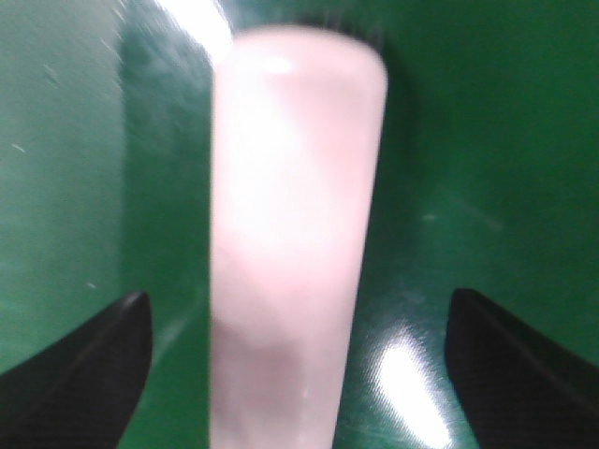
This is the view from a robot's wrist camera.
Input: Which way should you move, and how far in each direction, so you point directly at the slotted pink bar? Answer in a sentence.
Output: To aim the arm at the slotted pink bar, jog it 0.000 m to the right and 0.059 m up.
